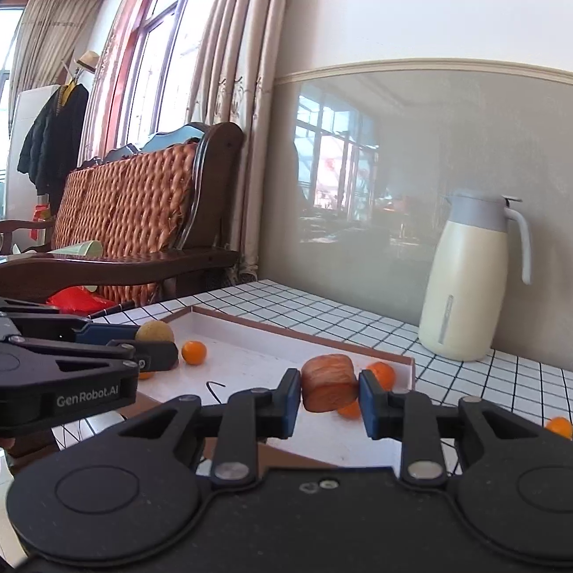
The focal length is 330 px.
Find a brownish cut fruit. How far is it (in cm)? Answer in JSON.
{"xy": [329, 382], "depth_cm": 13.5}
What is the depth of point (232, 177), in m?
0.792
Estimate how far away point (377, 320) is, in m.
0.639
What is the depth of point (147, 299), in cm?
73.9
